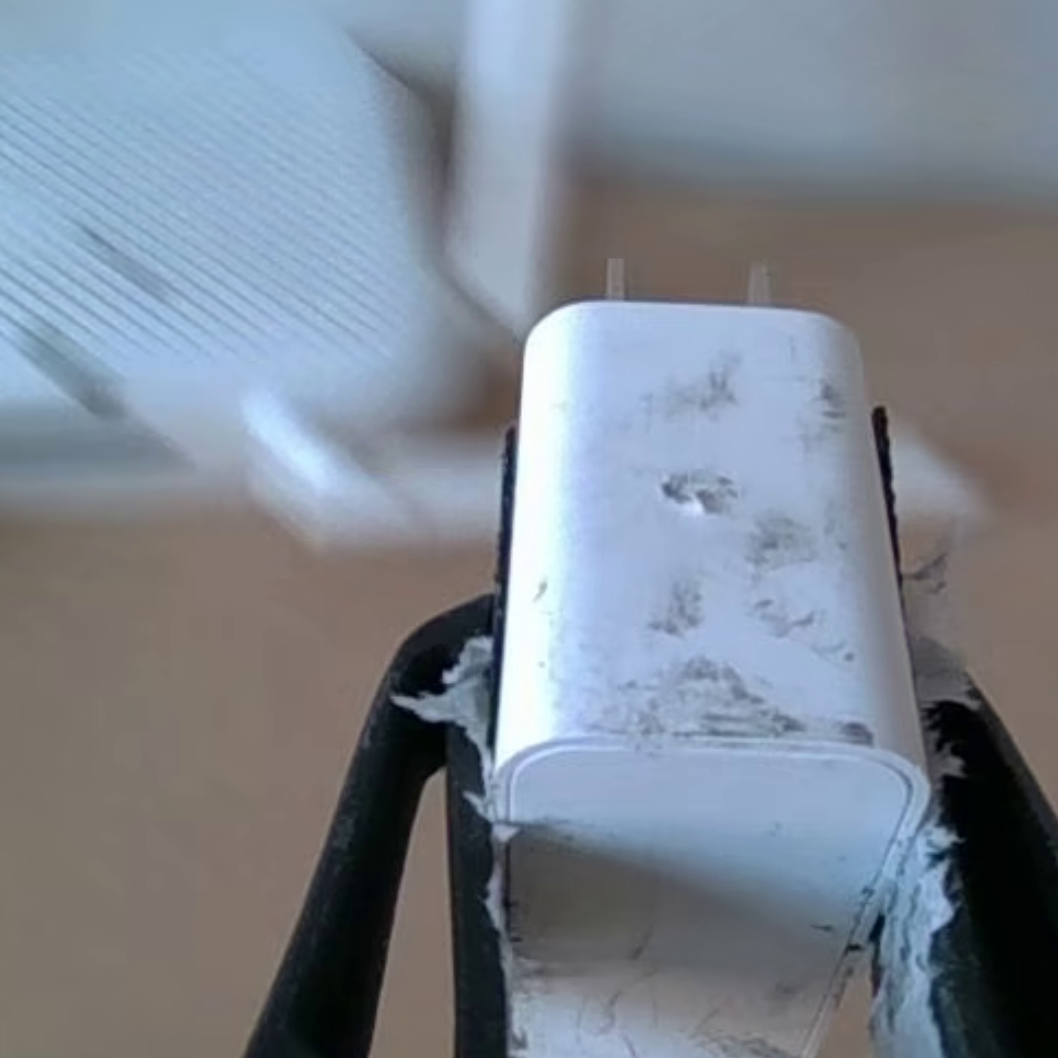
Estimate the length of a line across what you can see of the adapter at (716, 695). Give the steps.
Real size ≈ 2.8 cm
Opposite edges: (498, 695), (914, 695)
Size in the image = 914 − 498 = 416 px
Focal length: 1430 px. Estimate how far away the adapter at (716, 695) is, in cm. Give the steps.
Distance from the camera = focal length × real size ÷ size in the image = 1430 × 2.8 ÷ 416 = 9.6 cm
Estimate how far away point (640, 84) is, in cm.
41.5
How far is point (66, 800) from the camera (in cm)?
30.8
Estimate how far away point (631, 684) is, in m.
0.093
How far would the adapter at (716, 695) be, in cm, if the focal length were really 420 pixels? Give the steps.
Distance from the camera = focal length × real size ÷ size in the image = 420 × 2.8 ÷ 416 = 2.8 cm
